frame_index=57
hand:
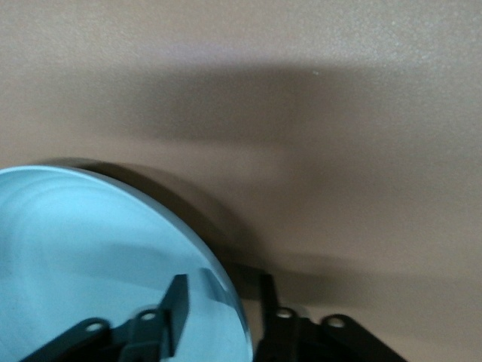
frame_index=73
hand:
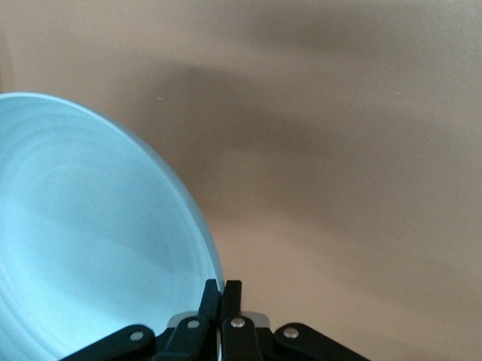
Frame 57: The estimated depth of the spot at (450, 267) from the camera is 13.6 centimetres.
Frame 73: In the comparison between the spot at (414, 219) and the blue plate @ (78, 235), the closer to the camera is the blue plate @ (78, 235).
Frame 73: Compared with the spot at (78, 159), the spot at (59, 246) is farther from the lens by 3.1 centimetres.
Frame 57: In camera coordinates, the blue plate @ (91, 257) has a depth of 18.5 centimetres.
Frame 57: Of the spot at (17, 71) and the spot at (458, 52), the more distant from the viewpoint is the spot at (17, 71).
